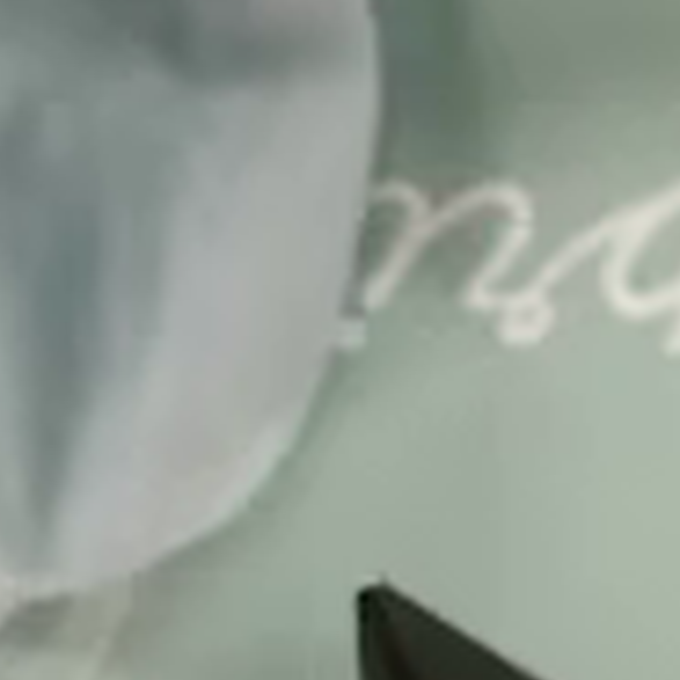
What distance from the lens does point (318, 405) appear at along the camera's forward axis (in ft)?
0.703

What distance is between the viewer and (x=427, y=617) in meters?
0.187

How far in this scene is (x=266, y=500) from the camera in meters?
0.224

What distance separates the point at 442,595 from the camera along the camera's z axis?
221 millimetres

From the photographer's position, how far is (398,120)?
0.192m

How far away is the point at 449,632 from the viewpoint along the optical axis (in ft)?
0.593
